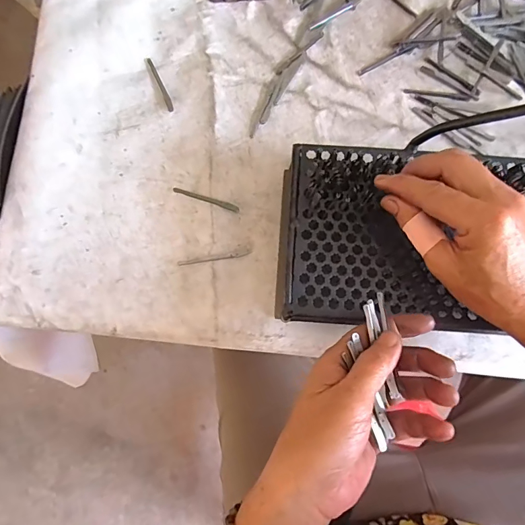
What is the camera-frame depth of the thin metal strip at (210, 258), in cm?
37.2
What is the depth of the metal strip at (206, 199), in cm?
38.0
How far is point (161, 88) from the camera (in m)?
0.409
